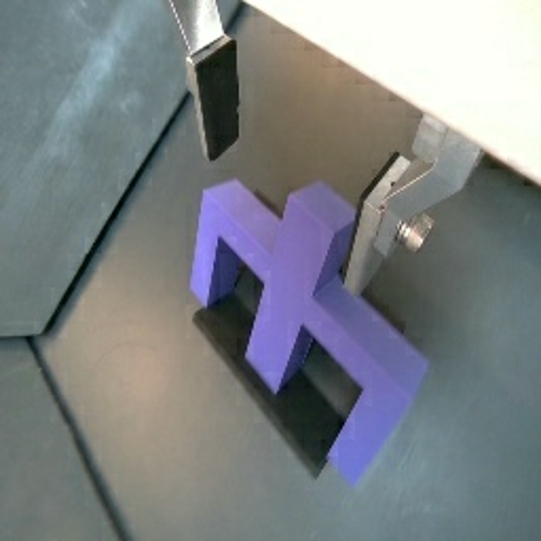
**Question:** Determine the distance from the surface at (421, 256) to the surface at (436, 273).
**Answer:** 1.3 cm.

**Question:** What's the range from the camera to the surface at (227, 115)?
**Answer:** 15.9 cm.

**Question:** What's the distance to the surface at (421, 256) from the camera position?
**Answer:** 23.6 cm.

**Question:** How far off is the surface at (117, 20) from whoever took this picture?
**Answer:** 30.2 cm.

